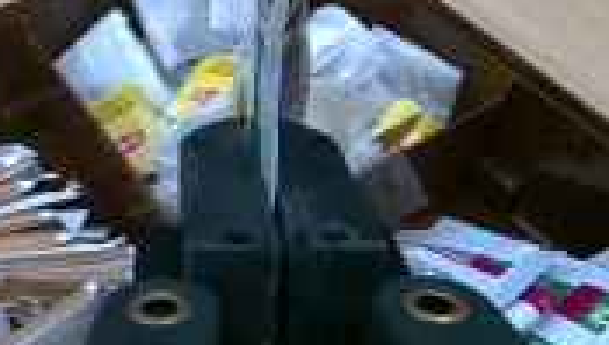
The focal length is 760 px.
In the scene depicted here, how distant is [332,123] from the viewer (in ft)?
0.852

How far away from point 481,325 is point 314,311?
0.017 m

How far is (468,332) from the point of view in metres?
0.071

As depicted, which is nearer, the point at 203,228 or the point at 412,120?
the point at 203,228

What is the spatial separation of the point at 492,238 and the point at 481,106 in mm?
52

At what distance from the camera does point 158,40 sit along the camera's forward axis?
0.909 ft

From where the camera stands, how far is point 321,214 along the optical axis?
0.086 meters

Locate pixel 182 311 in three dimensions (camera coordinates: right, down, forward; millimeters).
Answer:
(-12, 13, 71)

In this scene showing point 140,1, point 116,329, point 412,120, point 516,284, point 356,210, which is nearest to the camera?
point 116,329

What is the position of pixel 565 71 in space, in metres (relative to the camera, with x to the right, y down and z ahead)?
(0.114, -0.046, 0.355)

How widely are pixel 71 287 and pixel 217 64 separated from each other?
10.7 centimetres

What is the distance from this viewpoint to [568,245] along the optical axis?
272 mm

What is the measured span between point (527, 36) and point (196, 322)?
32.9cm

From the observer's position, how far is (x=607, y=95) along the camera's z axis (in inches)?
13.66

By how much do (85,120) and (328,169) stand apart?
167 mm

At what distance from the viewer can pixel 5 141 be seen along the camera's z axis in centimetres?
28.7

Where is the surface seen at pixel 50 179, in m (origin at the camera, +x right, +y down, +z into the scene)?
(-0.085, 0.003, 0.245)

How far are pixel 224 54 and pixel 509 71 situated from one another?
0.331 feet

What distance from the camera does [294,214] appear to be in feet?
0.288

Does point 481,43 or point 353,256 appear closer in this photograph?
point 353,256

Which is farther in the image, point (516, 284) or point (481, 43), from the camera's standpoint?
point (481, 43)

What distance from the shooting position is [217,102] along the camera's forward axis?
0.243 meters

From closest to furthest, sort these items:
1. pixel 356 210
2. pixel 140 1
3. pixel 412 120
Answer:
1. pixel 356 210
2. pixel 412 120
3. pixel 140 1
